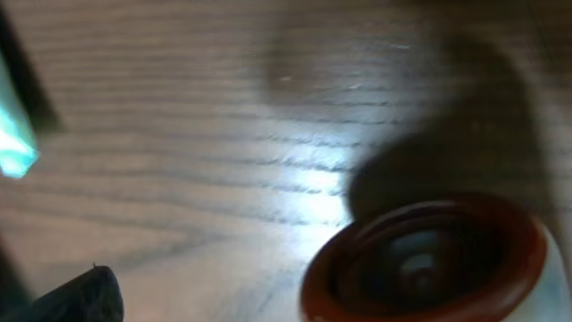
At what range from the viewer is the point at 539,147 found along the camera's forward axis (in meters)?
0.126

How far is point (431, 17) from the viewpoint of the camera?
123 mm

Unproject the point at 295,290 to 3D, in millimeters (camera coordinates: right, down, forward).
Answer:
(4, 47, 170)

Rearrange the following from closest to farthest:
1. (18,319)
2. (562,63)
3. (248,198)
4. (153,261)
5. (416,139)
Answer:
(18,319) → (562,63) → (416,139) → (248,198) → (153,261)

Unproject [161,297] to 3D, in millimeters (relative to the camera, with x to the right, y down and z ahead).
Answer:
(-48, 54, 190)

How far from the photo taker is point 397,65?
130 mm

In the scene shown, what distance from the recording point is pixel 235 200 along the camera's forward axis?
163 mm

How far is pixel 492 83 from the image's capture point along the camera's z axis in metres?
0.124

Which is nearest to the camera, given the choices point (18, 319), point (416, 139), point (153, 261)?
point (18, 319)

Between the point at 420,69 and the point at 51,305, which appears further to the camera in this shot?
the point at 420,69

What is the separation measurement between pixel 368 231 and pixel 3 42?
14.1cm

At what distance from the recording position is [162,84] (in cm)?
15.5

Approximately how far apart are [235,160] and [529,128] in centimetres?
9.4

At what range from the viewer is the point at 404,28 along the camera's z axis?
0.126 meters

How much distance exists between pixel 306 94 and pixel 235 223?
5.5 cm

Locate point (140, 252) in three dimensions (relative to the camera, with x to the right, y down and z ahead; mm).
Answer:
(-55, 35, 184)

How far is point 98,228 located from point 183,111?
6.3cm

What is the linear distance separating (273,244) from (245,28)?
0.247ft

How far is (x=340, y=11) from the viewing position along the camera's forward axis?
5.11 inches

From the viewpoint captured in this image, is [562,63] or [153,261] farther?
[153,261]

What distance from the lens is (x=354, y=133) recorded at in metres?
0.142

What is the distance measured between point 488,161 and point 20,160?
0.153m
